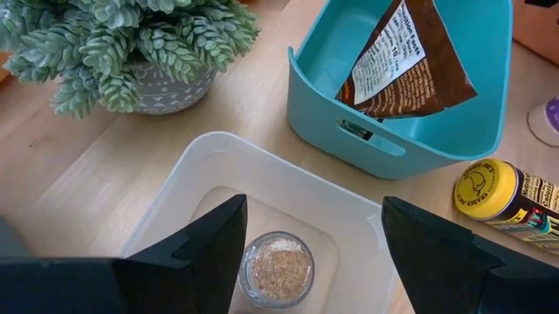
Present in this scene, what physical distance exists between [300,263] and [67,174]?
0.172m

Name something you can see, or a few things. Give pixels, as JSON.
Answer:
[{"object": "clear plastic tray", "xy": [261, 188]}]

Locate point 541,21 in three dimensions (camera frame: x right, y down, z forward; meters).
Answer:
(0.303, -0.163, 0.329)

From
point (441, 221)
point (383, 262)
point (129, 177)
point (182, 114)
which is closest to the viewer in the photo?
point (441, 221)

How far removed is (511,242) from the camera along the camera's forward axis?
242 mm

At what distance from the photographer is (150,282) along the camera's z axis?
4.5 centimetres

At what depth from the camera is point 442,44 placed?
0.142 meters

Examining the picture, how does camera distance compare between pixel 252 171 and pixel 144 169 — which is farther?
pixel 144 169

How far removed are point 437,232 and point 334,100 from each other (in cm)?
10.7

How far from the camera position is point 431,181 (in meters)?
0.253

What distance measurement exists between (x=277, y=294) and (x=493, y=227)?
216 millimetres

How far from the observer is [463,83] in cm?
13.5

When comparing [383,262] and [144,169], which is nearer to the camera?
[383,262]

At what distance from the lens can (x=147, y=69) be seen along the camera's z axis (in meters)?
0.161

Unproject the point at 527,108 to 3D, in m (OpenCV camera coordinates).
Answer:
(0.277, -0.059, 0.317)

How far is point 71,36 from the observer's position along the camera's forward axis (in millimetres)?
128

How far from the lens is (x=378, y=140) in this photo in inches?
7.60

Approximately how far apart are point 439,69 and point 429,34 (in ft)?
0.069
